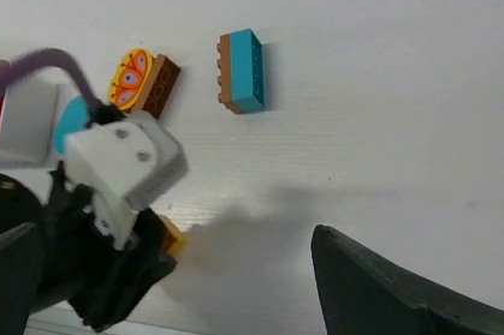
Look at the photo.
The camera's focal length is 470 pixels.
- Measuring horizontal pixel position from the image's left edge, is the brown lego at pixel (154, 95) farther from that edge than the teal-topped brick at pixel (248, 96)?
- no
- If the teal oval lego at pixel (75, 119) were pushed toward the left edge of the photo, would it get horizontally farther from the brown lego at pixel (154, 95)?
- yes
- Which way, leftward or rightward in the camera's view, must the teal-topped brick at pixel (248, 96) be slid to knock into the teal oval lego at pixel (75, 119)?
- leftward
